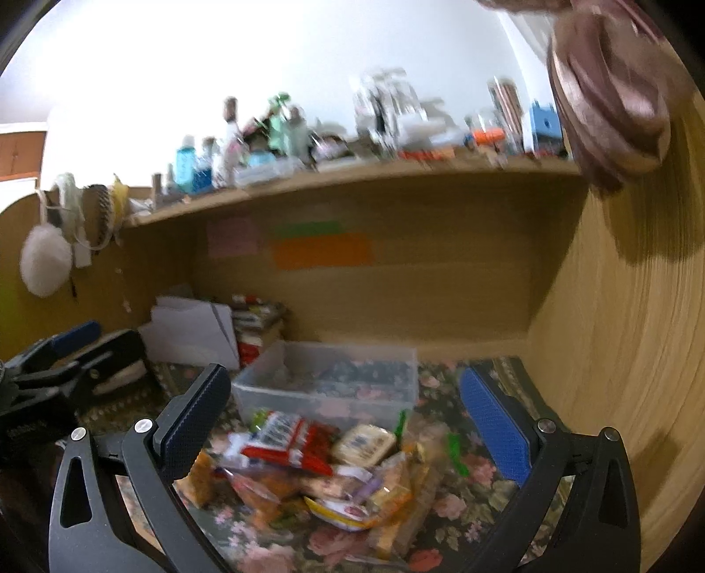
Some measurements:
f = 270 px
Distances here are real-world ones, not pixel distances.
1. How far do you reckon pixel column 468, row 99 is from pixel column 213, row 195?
Just about 19.1 inches.
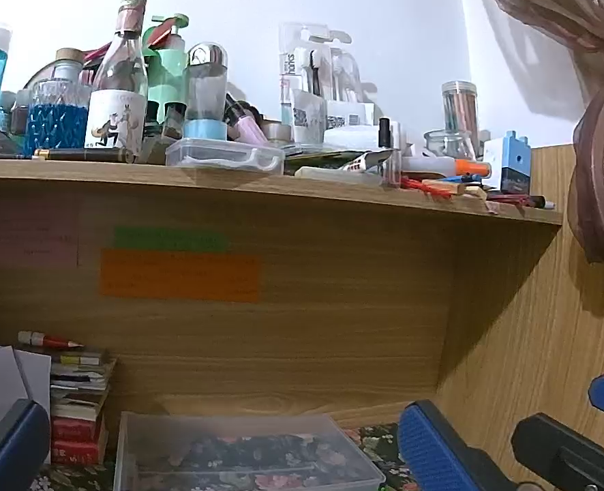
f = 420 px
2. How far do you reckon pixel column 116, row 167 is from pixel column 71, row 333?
Just about 11.7 inches.
